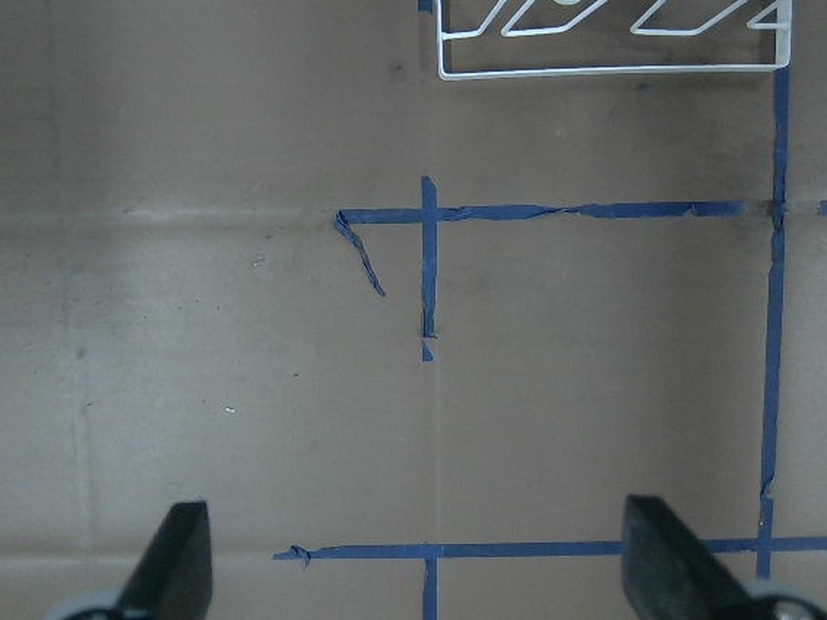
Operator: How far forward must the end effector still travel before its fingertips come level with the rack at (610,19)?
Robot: The rack at (610,19) is 314 mm ahead.
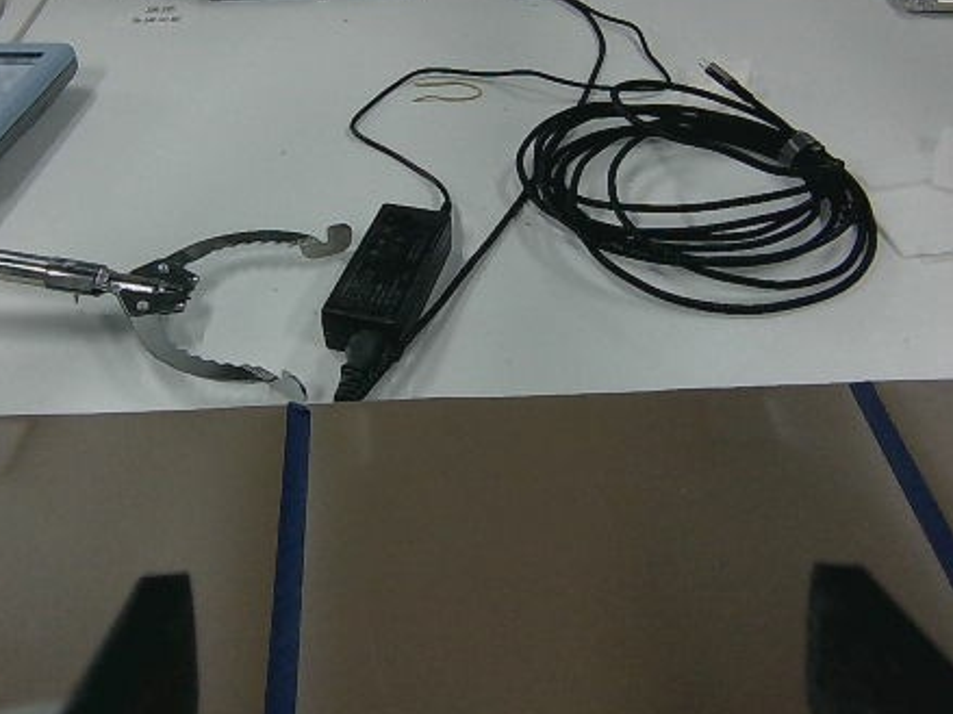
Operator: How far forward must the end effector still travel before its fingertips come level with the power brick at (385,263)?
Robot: The power brick at (385,263) is 418 mm ahead.
